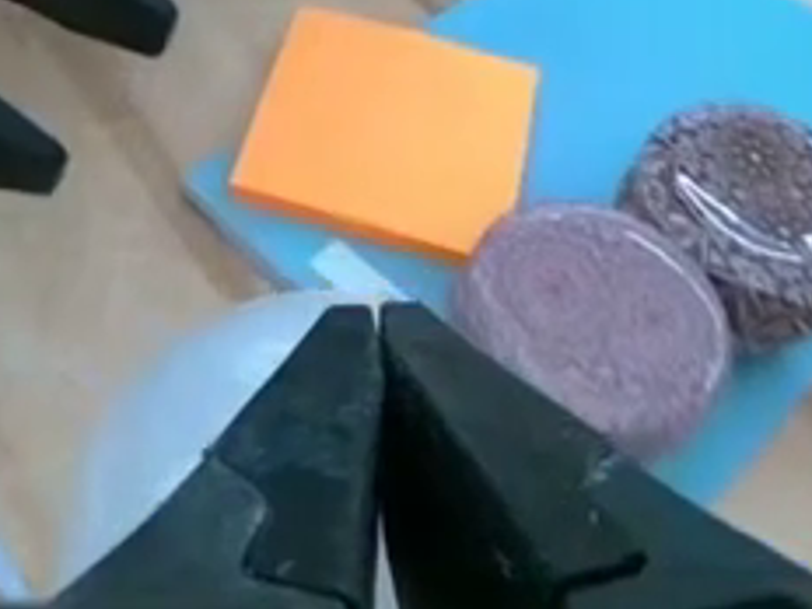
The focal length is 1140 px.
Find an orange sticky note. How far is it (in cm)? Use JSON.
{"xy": [383, 159], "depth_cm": 31.7}
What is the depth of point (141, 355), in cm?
28.4
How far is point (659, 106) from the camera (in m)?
0.35
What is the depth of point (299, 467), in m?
0.07
